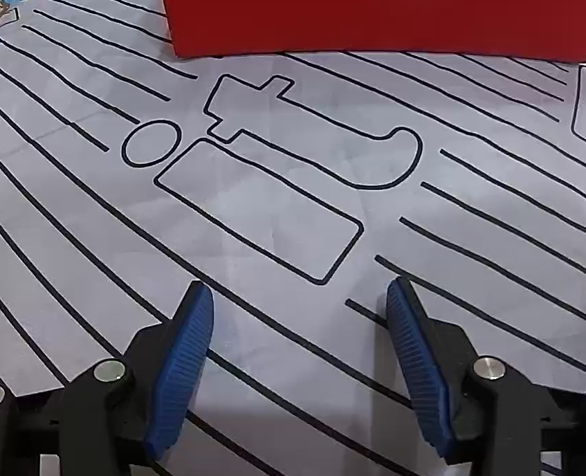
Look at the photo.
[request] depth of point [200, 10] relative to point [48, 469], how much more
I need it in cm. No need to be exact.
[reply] 7
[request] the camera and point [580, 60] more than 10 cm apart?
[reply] yes
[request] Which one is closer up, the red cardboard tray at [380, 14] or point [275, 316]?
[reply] point [275, 316]
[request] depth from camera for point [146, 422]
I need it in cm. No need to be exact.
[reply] 7
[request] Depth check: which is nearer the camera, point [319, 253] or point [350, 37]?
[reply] point [319, 253]
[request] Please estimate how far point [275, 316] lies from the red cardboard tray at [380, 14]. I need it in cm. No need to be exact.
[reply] 14
